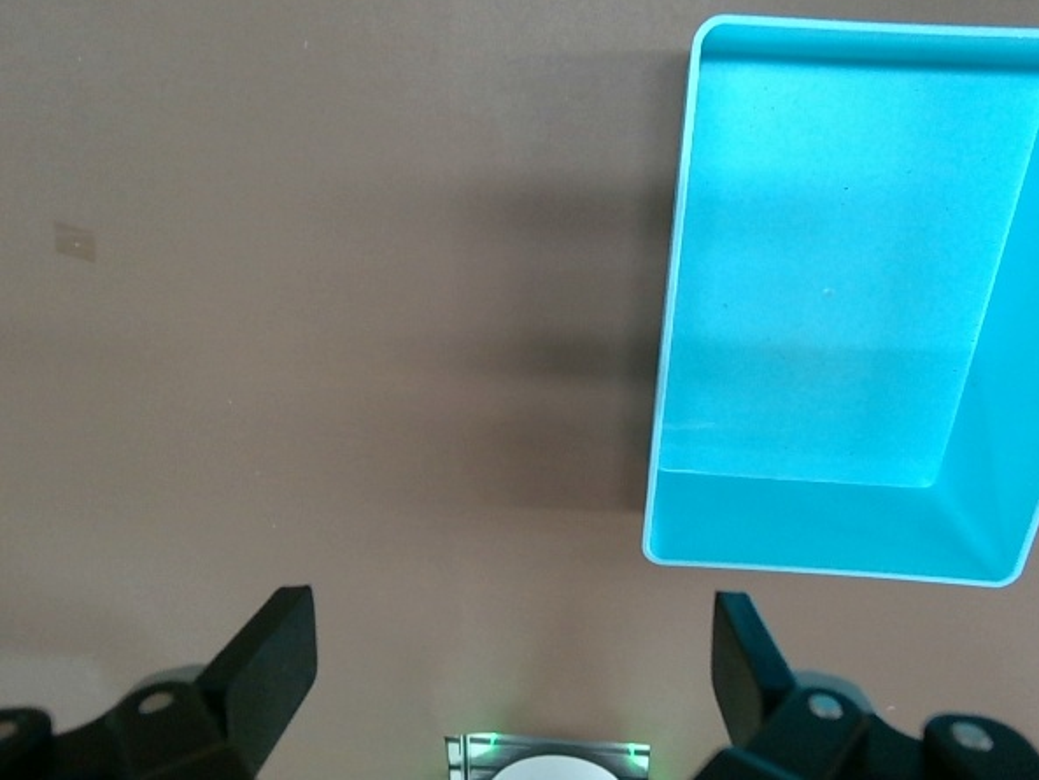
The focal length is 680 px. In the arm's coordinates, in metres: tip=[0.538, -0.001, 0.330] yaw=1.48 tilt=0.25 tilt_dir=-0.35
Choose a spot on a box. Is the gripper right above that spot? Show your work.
Box: at (1034, 379)
Spot straight below the gripper: (575, 282)
Error right in the image: about 0.287 m
Error up in the image: about -0.043 m
Image right, in the arm's axes = (cos(yaw), sin(yaw)) = (cos(1.48), sin(1.48)) = (0.091, 0.996)
Image up, in the arm's axes = (-sin(yaw), cos(yaw)) = (-0.996, 0.091)
Move = error right * image right + error up * image up = 0.287 * (0.091, 0.996) + (-0.043) * (-0.996, 0.091) = (0.069, 0.282) m
New position = tip + move = (0.538, -0.001) + (0.069, 0.282) = (0.607, 0.281) m
Length of the move = sqrt(0.069^2 + 0.282^2) = 0.290 m
Lined up (within 0.02 m)? 0.290 >= 0.02, so no
